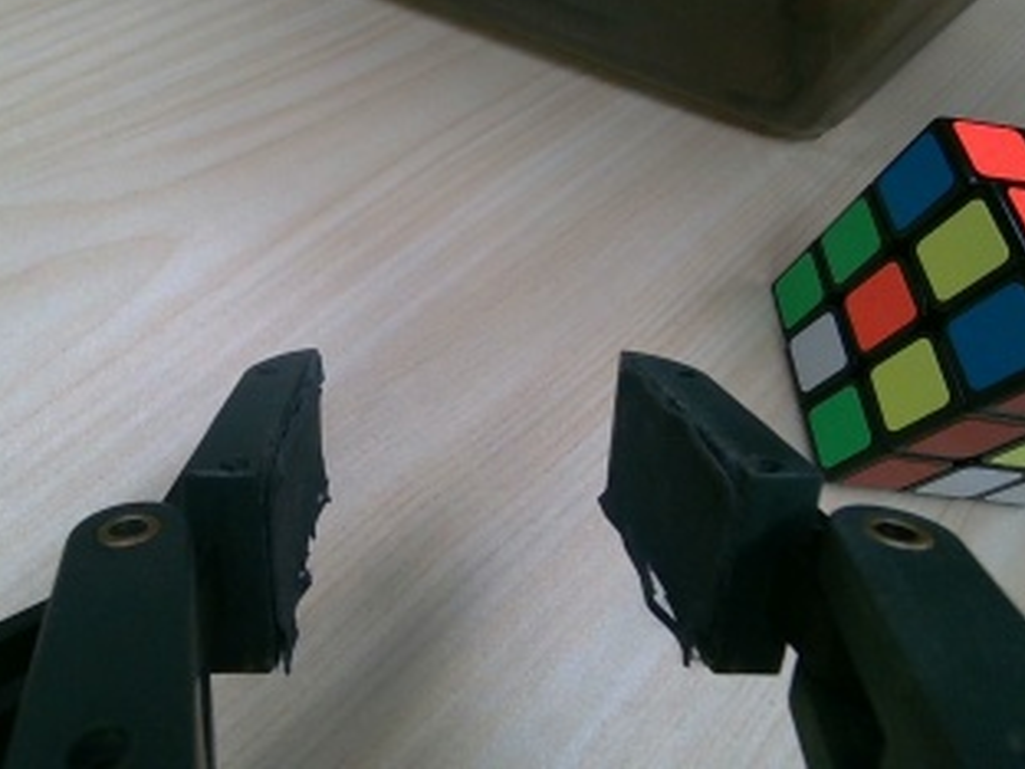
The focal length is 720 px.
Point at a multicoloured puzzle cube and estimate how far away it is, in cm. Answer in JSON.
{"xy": [964, 290], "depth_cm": 13.1}
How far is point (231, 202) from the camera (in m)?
0.170
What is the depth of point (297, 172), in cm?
17.8
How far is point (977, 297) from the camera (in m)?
0.129
